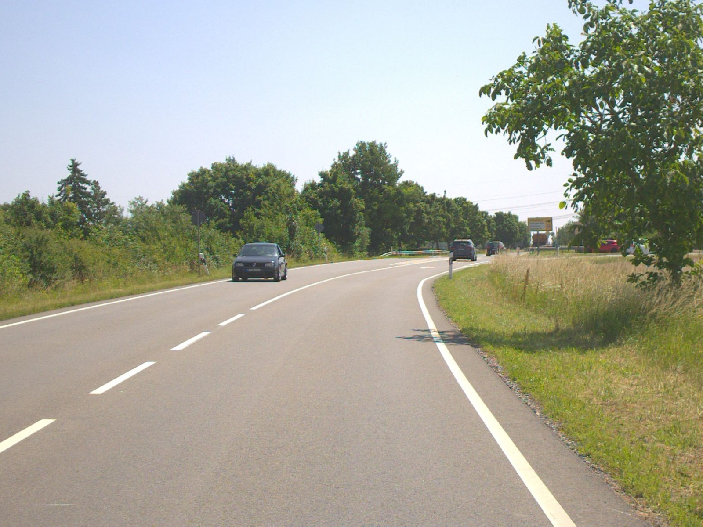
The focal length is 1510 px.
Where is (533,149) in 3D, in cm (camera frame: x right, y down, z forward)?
(293, -183, 2422)

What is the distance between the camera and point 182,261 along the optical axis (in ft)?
205

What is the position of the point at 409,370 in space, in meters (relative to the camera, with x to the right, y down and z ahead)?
(0.67, 1.23, 17.43)

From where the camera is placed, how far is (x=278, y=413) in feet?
42.9

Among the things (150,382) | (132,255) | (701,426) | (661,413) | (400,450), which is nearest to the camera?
(400,450)

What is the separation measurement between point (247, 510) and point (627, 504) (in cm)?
219

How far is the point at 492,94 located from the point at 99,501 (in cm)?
1709

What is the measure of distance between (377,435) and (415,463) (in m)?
1.48

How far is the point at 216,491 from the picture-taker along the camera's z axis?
9045mm

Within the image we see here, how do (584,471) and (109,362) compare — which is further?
(109,362)

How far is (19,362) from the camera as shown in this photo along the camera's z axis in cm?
1810

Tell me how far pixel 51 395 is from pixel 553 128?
1182 centimetres

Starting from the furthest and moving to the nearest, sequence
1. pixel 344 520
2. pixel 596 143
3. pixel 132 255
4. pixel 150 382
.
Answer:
pixel 132 255 → pixel 596 143 → pixel 150 382 → pixel 344 520

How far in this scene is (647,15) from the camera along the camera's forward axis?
920 inches

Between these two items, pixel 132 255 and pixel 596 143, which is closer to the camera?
pixel 596 143

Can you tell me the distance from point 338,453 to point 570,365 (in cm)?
856

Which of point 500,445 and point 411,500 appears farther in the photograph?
point 500,445

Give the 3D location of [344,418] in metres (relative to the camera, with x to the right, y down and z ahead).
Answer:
(-0.06, 1.30, 12.73)

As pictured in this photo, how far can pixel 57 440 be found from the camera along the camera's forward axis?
1126cm

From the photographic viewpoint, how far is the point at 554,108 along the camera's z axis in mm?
23673

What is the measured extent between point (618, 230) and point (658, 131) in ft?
9.37

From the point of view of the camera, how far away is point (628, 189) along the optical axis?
2545 cm

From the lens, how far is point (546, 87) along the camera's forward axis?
23176 millimetres
